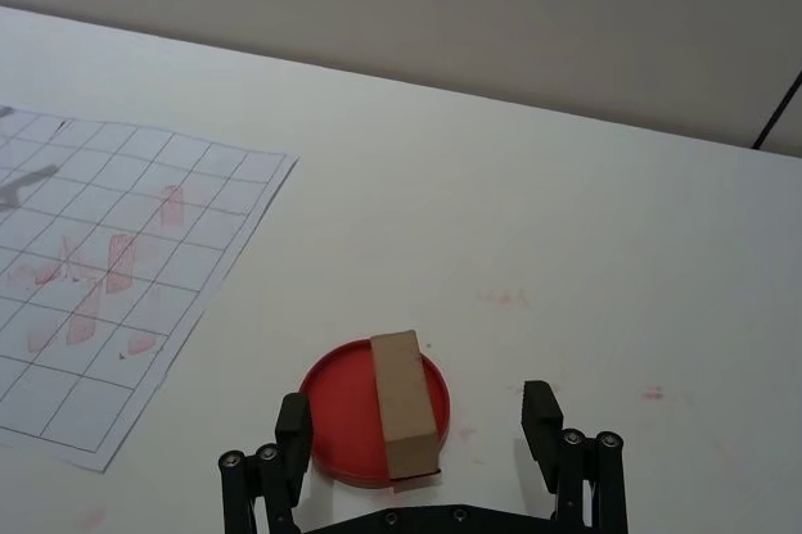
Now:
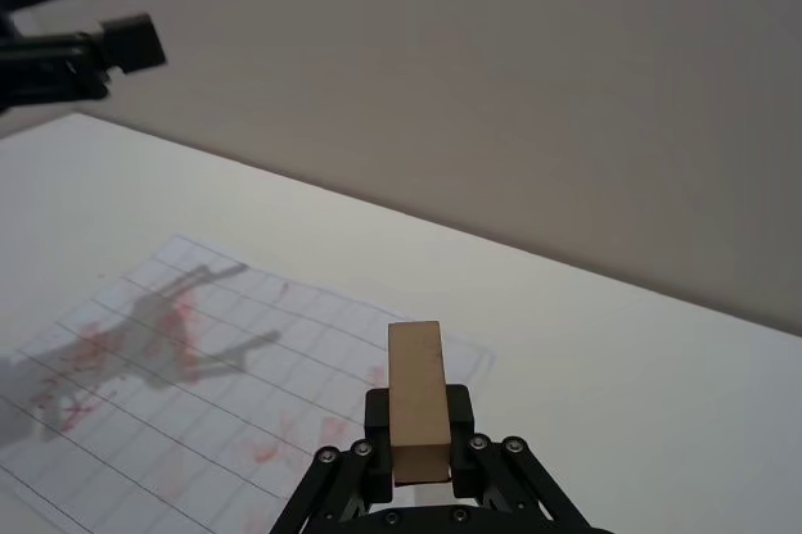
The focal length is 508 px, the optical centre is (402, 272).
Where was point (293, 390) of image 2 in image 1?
[76, 217]
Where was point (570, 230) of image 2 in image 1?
[362, 36]
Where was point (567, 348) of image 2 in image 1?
[362, 144]
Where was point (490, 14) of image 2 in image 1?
out of view
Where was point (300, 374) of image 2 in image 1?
[83, 201]
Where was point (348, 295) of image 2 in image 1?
[136, 124]
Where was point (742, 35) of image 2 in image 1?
out of view
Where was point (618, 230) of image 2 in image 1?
[406, 28]
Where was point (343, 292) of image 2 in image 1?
[130, 121]
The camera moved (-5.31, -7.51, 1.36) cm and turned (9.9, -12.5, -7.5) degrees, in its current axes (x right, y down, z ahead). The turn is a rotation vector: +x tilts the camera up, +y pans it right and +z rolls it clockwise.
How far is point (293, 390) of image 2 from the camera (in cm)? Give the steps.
Same point in image 1: (76, 217)
Lens distortion: small
With the camera's turn undone = (76, 217) rotated by (-9.9, 12.5, 7.5) degrees = (220, 276)
Parallax in y = 276 - 390 = -114 px
Pixels from centre = 276 - 272 = 4 px
Depth = (focal length · move down - pixels from centre · move ahead) / parallax = (508 · (-7.51) - 4 · 1.36) / (-114) = (-3815.08 - 5.44) / (-114) = -3820.52 / (-114) = 33.5 cm
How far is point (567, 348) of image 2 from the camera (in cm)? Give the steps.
Same point in image 1: (362, 144)
Lens distortion: small
With the camera's turn undone = (362, 144) rotated by (-9.9, 12.5, 7.5) degrees = (484, 237)
Parallax in y = 237 - 348 = -111 px
Pixels from centre = 237 - 272 = -35 px
Depth = (focal length · move down - pixels from centre · move ahead) / parallax = (508 · (-7.51) - (-35) · 1.36) / (-111) = (-3815.08 - (-47.6)) / (-111) = -3767.48 / (-111) = 33.9 cm
